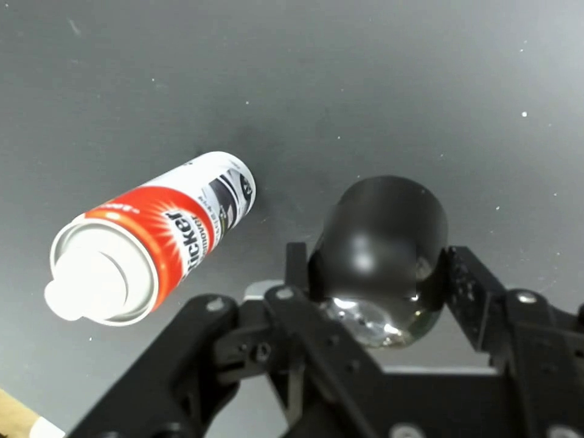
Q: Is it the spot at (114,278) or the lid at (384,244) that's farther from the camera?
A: The spot at (114,278).
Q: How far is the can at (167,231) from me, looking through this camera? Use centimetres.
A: About 20.3 cm.
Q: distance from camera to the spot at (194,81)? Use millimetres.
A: About 304 mm.
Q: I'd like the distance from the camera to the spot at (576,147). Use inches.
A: About 10.6 in.
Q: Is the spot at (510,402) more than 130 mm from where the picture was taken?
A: No.
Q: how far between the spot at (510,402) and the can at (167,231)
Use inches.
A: About 6.2 in.
